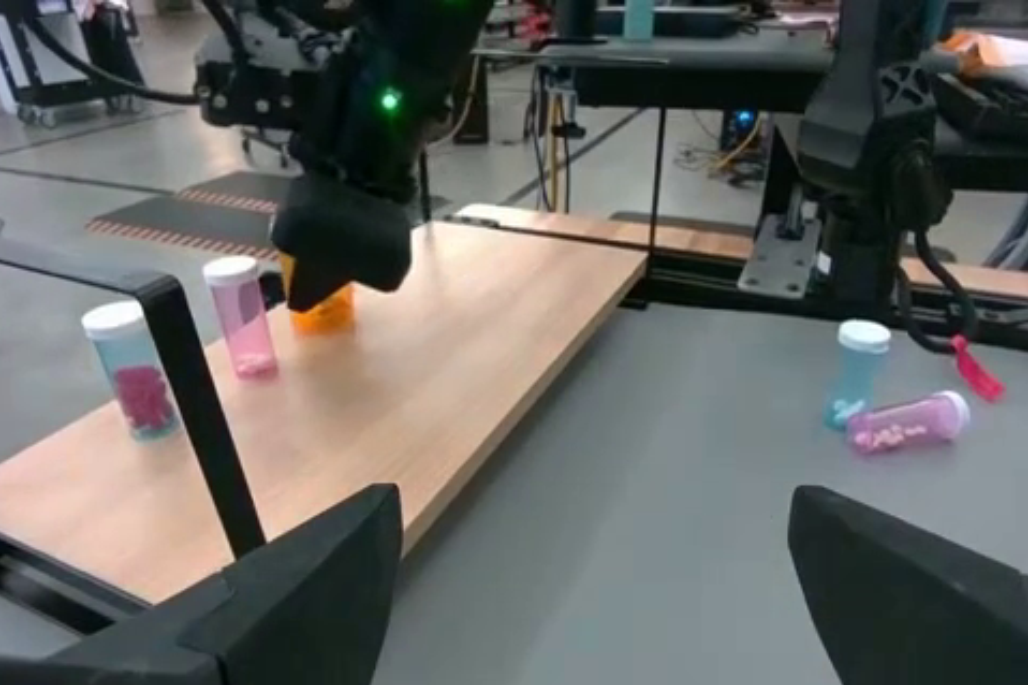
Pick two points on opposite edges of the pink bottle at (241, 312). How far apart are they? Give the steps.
Real size ≈ 6.4 cm
Endpoints: (227, 256), (257, 375)
Size in the image = sqrt((257 - 227)^2 + (375 - 256)^2) = 123 px
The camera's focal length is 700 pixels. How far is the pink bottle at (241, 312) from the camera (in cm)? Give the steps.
Distance = focal length * real size / size in the image = 700 * 6.4 / 123 = 36.4 cm
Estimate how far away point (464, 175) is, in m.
3.625
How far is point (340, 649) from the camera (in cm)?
8.2
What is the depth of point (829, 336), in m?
0.496
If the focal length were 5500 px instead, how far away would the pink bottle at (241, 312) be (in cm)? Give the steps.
Distance = focal length * real size / size in the image = 5500 * 6.4 / 123 = 286.2 cm
